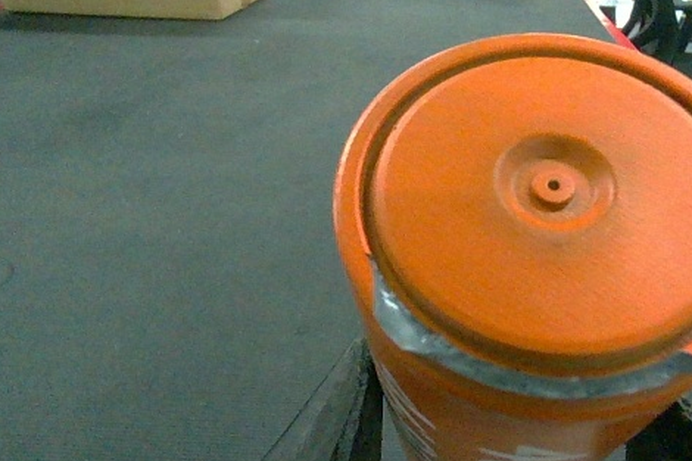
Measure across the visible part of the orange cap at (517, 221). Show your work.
True span: about 4.7 cm
Opposite edges: (400, 75), (666, 407)
Apparent span = sqrt((666 - 400)^2 + (407 - 75)^2) = 425 px
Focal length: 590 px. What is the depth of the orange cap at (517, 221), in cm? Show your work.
Depth = focal length * true span / apparent span = 590 * 4.7 / 425 = 6.5 cm
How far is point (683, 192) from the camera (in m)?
0.064
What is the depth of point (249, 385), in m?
0.374
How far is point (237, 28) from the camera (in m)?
1.118
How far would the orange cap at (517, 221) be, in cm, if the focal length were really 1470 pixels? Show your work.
Depth = focal length * true span / apparent span = 1470 * 4.7 / 425 = 16.3 cm
